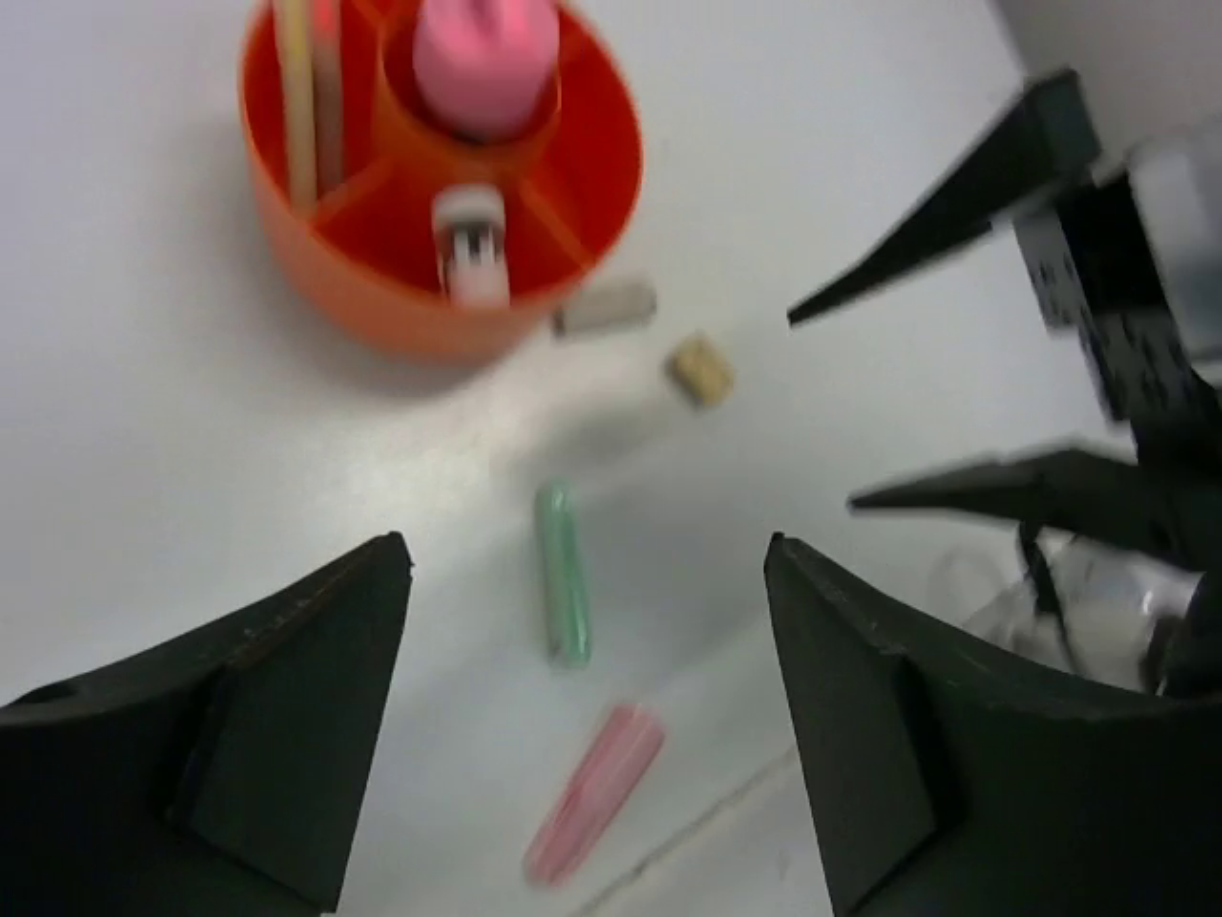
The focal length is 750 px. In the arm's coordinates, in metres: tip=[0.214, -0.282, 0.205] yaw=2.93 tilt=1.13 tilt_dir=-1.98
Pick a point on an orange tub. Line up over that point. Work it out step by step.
Orange tub: pixel (401, 172)
Going straight down, the gripper lands at: (424, 595)
Offset right in the picture ≈ -0.030 m
Offset up in the picture ≈ 0.145 m
Picture right, in the arm's axes = (cos(yaw), sin(yaw)) = (cos(2.93), sin(2.93)) = (-0.978, 0.210)
Picture up, in the arm's axes = (-sin(yaw), cos(yaw)) = (-0.210, -0.978)
Move = offset right × picture right + offset up × picture up = -0.030 × (-0.978, 0.210) + 0.145 × (-0.210, -0.978) = (-0.001, -0.148) m
Target = tip + move = (0.214, -0.282) + (-0.001, -0.148) = (0.213, -0.430) m
Length of the move = √((-0.001)² + (-0.148)²) = 0.148 m
Lined up before moving (within 0.02 m)? 0.148 ≥ 0.02, so no
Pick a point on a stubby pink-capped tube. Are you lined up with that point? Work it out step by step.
Stubby pink-capped tube: pixel (625, 746)
Going straight down, the gripper lands at: (424, 595)
Offset right in the picture ≈ 0.093 m
Offset up in the picture ≈ -0.068 m
Picture right, in the arm's axes = (cos(yaw), sin(yaw)) = (cos(2.93), sin(2.93)) = (-0.978, 0.210)
Picture up, in the arm's axes = (-sin(yaw), cos(yaw)) = (-0.210, -0.978)
Move = offset right × picture right + offset up × picture up = 0.093 × (-0.978, 0.210) + (-0.068) × (-0.210, -0.978) = (-0.077, 0.086) m
Target = tip + move = (0.214, -0.282) + (-0.077, 0.086) = (0.137, -0.196) m
Length of the move = √((-0.077)² + 0.086²) = 0.115 m
Lined up (within 0.02 m)? 0.115 ≥ 0.02, so no
